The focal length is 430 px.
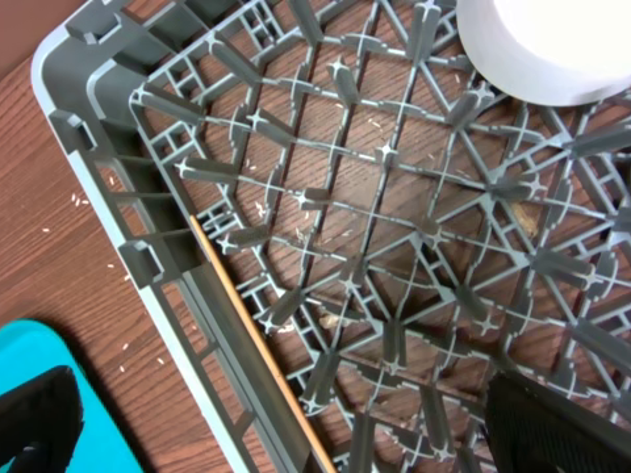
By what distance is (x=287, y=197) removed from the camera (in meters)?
0.329

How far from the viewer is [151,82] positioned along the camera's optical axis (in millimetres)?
323

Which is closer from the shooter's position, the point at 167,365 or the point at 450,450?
the point at 450,450

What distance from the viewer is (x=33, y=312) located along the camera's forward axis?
38.1 cm

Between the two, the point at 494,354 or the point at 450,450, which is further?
the point at 494,354

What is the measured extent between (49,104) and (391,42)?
0.756 feet

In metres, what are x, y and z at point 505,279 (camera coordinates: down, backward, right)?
(0.030, -0.305, 0.130)

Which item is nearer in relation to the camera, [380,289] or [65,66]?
[65,66]

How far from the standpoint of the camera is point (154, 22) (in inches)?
10.89

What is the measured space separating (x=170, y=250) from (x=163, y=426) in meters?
0.178

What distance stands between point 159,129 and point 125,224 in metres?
0.119

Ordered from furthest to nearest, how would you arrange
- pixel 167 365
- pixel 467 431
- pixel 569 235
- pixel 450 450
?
pixel 167 365 > pixel 467 431 > pixel 569 235 > pixel 450 450

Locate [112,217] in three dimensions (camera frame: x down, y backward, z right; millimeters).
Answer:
(-11, -245, -121)

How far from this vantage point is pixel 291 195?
328 mm

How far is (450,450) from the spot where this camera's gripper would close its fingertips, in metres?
0.183

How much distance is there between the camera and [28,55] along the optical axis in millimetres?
358

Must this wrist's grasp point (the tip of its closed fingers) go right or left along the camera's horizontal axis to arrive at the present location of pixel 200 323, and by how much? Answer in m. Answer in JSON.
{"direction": "left", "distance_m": 0.069}

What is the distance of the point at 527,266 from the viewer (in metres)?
0.297

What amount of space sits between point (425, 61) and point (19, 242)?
383 mm

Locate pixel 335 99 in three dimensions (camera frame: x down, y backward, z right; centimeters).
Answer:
(-10.1, -31.4, 1.4)

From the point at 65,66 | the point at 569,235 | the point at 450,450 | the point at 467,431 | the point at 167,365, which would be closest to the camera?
the point at 450,450

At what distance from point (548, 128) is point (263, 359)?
9.95 inches

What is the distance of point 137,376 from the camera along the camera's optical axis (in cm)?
36.6

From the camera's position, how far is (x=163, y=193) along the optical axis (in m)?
0.311

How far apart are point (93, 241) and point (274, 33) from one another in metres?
0.232

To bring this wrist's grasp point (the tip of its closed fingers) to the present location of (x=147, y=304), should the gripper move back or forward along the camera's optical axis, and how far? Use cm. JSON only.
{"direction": "forward", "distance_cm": 15.3}

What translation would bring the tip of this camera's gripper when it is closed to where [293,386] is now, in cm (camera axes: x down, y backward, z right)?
(8.4, -24.0, -1.0)
